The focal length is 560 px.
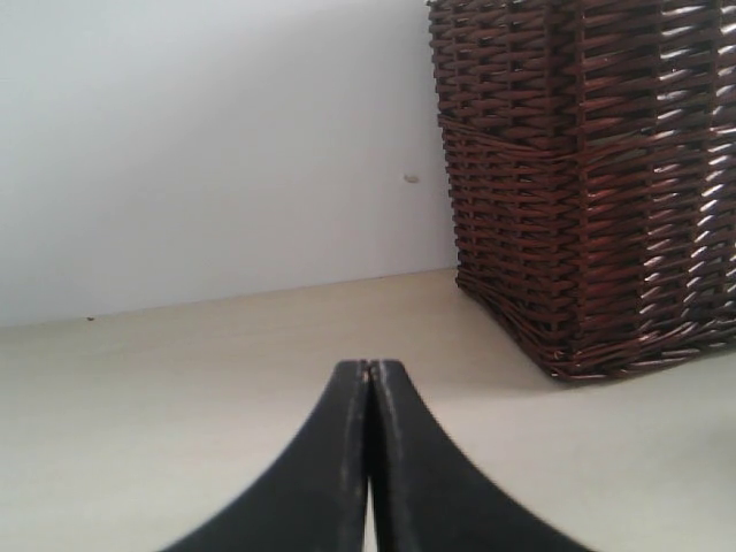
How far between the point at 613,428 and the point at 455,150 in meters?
0.288

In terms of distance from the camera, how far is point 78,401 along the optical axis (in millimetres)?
533

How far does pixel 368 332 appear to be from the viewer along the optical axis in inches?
23.12

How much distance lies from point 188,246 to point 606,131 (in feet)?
1.588

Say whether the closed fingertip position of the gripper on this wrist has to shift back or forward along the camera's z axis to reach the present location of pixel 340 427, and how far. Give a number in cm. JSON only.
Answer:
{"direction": "back", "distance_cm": 3.2}

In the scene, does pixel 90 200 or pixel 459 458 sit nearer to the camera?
pixel 459 458

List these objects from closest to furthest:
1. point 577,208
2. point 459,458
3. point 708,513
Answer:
1. point 459,458
2. point 708,513
3. point 577,208

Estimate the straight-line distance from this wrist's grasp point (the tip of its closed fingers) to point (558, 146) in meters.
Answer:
0.327

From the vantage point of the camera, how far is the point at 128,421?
0.496 metres

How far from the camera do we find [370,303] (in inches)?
25.60

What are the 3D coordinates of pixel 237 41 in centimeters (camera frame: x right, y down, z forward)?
(-13.6, -22.1, 60.4)

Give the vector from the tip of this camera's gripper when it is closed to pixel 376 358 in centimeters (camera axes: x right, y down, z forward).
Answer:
(0.9, 7.1, 42.2)

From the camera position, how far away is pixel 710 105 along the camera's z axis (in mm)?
386

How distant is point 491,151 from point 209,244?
362mm

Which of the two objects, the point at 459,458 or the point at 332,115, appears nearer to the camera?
the point at 459,458

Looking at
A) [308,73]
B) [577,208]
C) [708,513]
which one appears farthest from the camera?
[308,73]

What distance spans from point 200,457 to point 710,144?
1.436ft

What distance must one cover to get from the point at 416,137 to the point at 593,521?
0.440 meters

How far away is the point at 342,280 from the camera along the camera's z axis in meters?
0.718

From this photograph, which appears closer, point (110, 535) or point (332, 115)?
point (110, 535)

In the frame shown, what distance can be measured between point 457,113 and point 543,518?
1.155ft

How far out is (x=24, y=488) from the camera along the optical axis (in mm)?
431

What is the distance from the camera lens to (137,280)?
0.689 m

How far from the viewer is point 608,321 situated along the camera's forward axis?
0.455 metres

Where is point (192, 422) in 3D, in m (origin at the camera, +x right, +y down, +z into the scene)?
(-0.147, 0.146, 0.484)

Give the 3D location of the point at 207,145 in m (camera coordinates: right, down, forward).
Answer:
(-0.178, -0.118, 0.639)

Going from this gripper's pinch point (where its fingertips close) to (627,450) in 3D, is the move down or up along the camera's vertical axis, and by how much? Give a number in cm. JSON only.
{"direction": "down", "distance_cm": 10.6}
